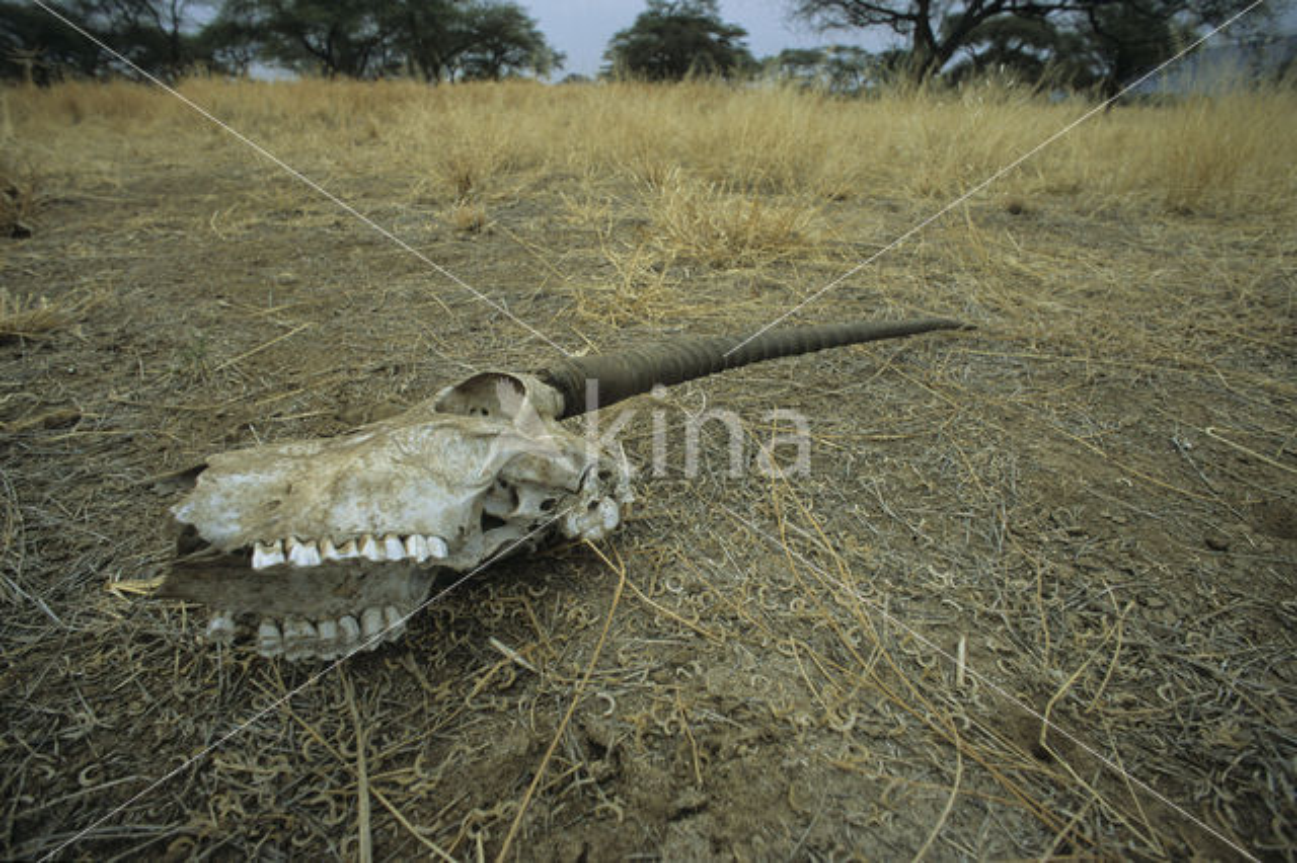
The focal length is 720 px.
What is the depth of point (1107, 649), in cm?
49.9
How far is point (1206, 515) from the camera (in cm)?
61.7
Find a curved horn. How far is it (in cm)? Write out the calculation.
Pixel: (706, 359)
Edge pixels: (548, 383), (957, 323)
Size in the image = √((957 − 548)² + (383 − 323)²) = 413 px
True size ≈ 38.7 cm
Depth = focal length × true size / size in the image = 720 × 38.7 / 413 = 67.5 cm
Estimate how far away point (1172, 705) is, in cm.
45.8
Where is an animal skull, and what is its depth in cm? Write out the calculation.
Pixel: (432, 495)
Edge pixels: (159, 592), (961, 325)
Size in the image = √((961 − 159)² + (592 − 325)²) = 845 px
True size ≈ 53.0 cm
Depth = focal length × true size / size in the image = 720 × 53.0 / 845 = 45.2 cm
